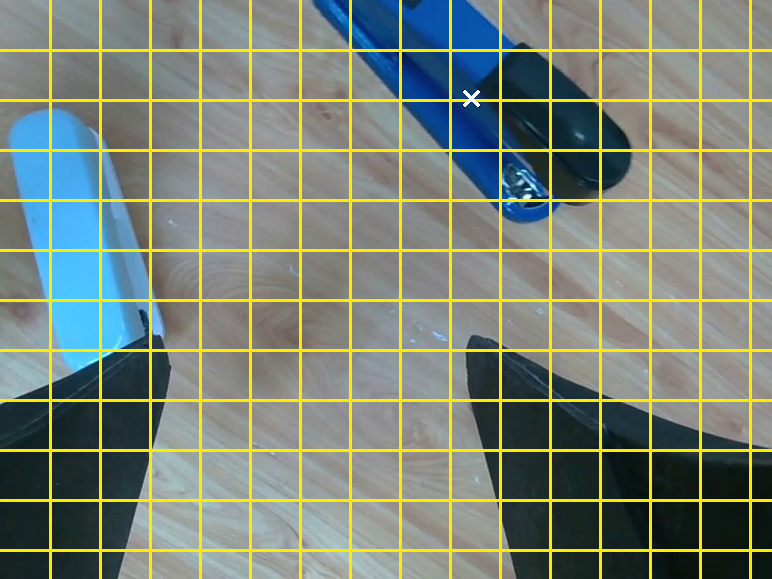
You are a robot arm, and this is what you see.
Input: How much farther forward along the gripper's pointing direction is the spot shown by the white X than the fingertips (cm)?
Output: 10.9 cm
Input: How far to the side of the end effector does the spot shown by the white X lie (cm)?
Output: right: 6.1 cm
